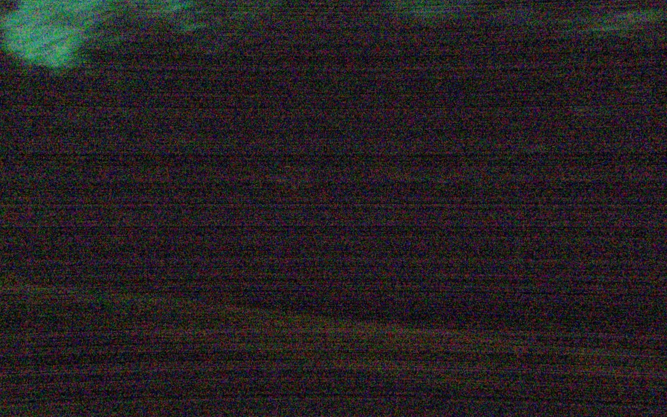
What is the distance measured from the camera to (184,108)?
5943 mm

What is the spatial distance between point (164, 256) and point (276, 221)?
5.47 ft

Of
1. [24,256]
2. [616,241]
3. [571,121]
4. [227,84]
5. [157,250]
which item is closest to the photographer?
[616,241]

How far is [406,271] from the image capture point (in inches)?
216

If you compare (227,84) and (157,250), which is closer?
(157,250)

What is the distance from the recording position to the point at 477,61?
178 inches

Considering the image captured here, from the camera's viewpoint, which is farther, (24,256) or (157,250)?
(24,256)

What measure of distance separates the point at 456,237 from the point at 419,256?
0.45m

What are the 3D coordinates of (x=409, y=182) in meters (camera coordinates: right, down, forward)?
(0.87, -0.29, 5.87)

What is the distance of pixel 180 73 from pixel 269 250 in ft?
9.63

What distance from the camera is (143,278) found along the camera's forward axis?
21.5 feet

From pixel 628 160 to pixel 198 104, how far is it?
497 cm

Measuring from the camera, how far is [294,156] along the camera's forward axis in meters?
6.67

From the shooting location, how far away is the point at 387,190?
5.87m

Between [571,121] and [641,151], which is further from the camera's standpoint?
[571,121]

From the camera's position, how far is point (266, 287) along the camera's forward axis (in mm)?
6758

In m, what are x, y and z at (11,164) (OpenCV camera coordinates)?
(-6.00, -0.79, 9.18)

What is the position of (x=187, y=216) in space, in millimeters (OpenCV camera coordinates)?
(-1907, 92, 6558)

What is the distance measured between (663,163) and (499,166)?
7.17 ft

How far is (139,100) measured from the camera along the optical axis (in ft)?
24.1

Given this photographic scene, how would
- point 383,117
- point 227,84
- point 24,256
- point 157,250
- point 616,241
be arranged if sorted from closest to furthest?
point 616,241 < point 383,117 < point 157,250 < point 227,84 < point 24,256

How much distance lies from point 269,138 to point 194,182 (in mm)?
1139

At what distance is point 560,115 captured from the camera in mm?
4640
